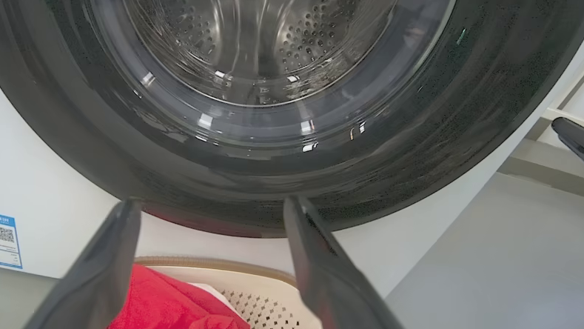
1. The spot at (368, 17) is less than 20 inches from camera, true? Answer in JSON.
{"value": true}
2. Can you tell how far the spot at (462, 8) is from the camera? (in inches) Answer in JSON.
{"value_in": 11.3}
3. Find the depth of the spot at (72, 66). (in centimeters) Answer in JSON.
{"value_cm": 26.1}
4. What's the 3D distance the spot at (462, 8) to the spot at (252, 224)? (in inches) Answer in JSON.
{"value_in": 10.0}
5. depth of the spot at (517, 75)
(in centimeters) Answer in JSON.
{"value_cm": 30.4}
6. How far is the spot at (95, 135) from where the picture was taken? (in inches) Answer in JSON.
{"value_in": 11.4}
